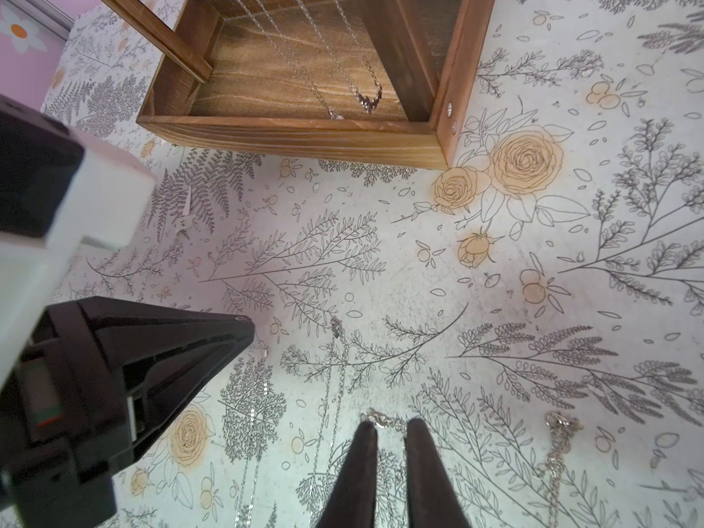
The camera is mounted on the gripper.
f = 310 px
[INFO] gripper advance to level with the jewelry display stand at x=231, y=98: 26.1 centimetres
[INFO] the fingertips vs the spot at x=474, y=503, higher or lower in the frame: Higher
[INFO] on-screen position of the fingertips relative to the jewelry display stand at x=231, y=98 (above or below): Below
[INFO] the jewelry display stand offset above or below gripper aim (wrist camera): Up 9.3 centimetres
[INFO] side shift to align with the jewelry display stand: Left 15.2 centimetres
